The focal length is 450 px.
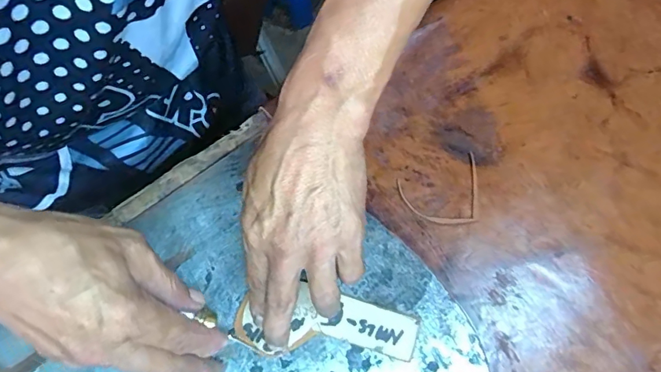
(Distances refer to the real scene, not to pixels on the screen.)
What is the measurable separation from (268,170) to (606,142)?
289 millimetres

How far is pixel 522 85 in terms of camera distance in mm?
395

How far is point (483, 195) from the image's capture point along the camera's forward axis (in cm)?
36.2

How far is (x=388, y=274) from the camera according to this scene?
344 mm

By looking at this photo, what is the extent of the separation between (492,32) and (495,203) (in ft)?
0.52

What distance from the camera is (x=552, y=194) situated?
364 mm

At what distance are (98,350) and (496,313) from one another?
261 millimetres

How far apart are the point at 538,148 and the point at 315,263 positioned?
22.2 centimetres

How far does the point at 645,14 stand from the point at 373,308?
0.37 metres

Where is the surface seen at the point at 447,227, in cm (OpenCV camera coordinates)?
(9.1, 3.2, 35.3)

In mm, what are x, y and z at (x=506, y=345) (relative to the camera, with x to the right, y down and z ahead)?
(126, 114, 324)

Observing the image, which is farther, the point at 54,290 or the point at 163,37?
the point at 163,37

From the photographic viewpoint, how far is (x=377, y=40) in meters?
0.26

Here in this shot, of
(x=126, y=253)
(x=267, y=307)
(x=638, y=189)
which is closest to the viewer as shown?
(x=126, y=253)

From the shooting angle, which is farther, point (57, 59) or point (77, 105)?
point (77, 105)

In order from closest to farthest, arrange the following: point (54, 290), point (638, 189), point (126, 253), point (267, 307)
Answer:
point (54, 290) < point (126, 253) < point (267, 307) < point (638, 189)

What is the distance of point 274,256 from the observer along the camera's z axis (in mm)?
277

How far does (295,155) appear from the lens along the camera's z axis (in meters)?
0.27

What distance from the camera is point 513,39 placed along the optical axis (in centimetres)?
40.8

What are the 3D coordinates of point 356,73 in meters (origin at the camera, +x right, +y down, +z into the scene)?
(0.015, -0.064, 0.257)

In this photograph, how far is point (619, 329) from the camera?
32.8 centimetres

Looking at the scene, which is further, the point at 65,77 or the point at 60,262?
the point at 65,77

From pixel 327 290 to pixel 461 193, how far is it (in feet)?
0.48
